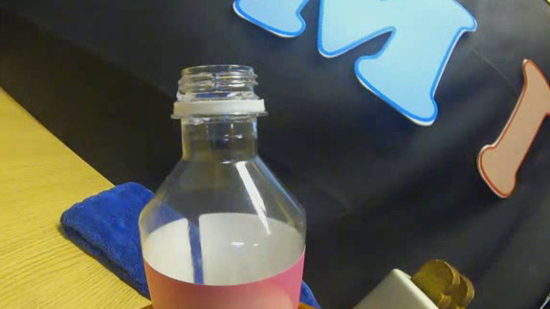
[INFO] viewer distance to the spot at (460, 165): 44.3 cm.
[INFO] viewer distance to the spot at (407, 289): 31.7 cm.
[INFO] viewer distance to the spot at (125, 171): 42.5 cm.
[INFO] viewer distance to the spot at (346, 160): 42.7 cm.
